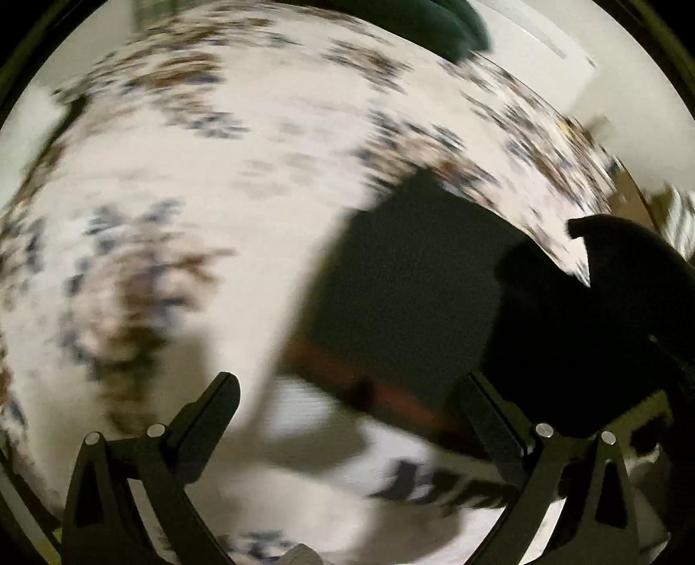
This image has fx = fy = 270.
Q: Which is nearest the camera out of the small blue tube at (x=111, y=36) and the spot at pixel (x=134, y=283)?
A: not in the image
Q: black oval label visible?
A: no
